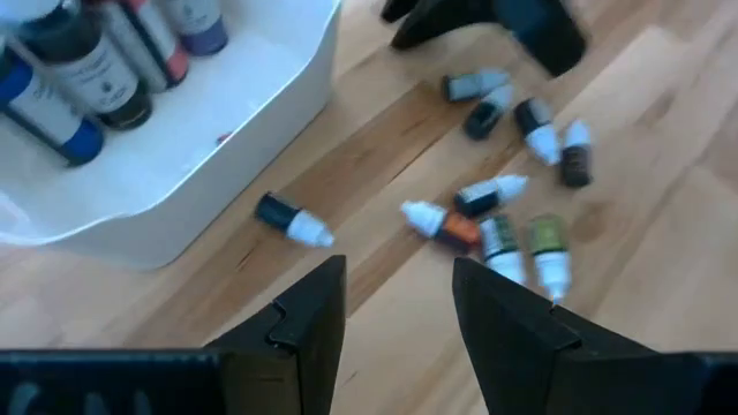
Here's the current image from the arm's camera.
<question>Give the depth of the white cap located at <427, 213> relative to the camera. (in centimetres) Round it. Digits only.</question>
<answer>23</answer>
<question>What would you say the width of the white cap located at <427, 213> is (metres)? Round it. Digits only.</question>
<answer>0.02</answer>
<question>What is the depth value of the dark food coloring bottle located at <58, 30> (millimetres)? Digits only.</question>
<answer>177</answer>
